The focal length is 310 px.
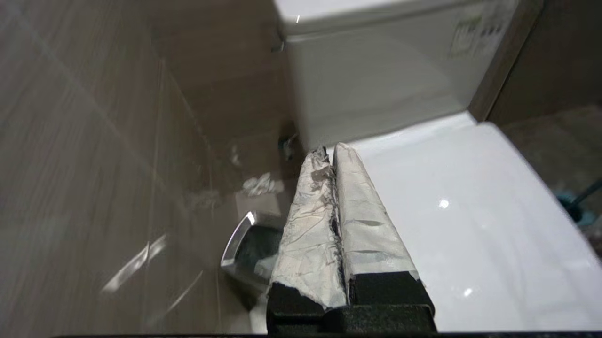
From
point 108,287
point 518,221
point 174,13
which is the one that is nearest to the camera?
point 108,287

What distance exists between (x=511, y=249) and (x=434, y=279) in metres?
0.138

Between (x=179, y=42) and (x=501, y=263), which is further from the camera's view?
(x=179, y=42)

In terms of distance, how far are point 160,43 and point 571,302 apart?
3.095 ft

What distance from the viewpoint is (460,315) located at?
43.7cm

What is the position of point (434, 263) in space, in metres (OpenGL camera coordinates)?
(0.210, -0.144, -0.481)

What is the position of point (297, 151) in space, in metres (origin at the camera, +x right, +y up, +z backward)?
(-0.017, 0.072, -1.026)

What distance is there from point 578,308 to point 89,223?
665 millimetres

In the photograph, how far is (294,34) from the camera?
0.499 meters

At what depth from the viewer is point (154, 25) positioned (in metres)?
0.710

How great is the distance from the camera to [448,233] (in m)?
0.506

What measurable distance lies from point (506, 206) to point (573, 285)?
142 millimetres

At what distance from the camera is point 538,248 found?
0.483 meters

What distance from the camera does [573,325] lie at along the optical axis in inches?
16.51

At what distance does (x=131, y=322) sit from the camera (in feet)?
1.276

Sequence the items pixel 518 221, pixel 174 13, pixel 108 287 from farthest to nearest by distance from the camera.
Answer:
pixel 174 13 > pixel 518 221 > pixel 108 287

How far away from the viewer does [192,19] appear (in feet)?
2.363

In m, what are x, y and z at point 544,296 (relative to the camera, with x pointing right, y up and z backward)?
(0.356, -0.182, -0.444)

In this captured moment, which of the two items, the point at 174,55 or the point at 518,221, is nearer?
the point at 518,221

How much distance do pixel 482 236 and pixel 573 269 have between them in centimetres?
12.9

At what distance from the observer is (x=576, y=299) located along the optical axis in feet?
1.437

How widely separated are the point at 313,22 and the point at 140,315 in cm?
49.7
